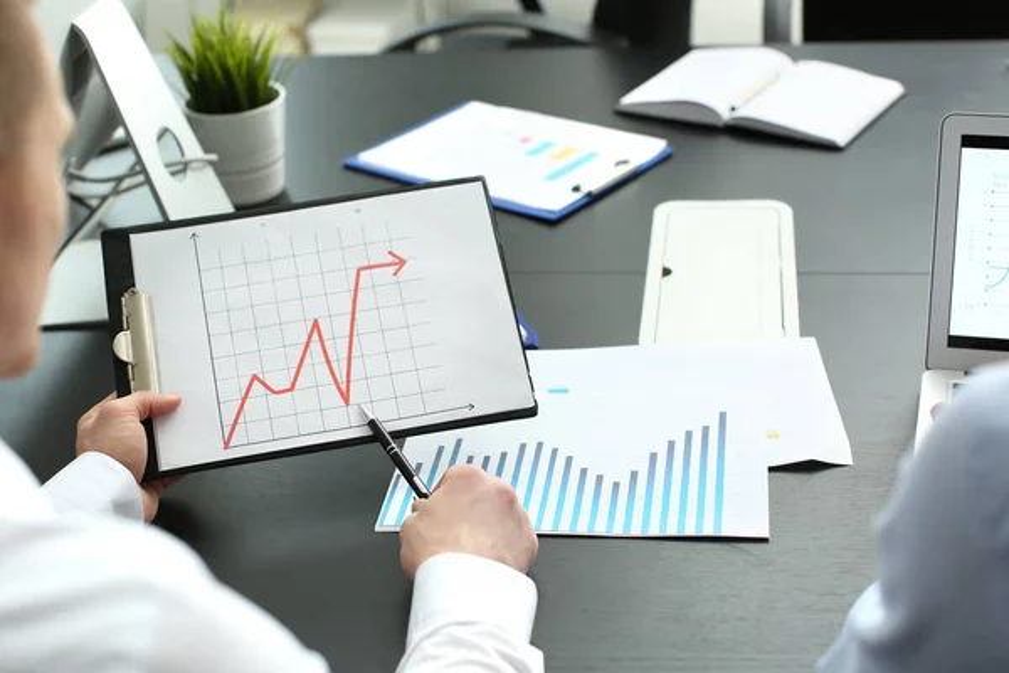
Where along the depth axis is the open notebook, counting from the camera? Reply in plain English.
The image puts the open notebook at a depth of 2.1 metres.
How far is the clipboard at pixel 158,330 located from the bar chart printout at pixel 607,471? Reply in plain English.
Straight-line distance, the clipboard at pixel 158,330 to the bar chart printout at pixel 607,471: 0.4 metres.
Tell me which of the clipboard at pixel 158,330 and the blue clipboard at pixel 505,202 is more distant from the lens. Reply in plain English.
Of the pair the clipboard at pixel 158,330 and the blue clipboard at pixel 505,202, the one farther out is the blue clipboard.
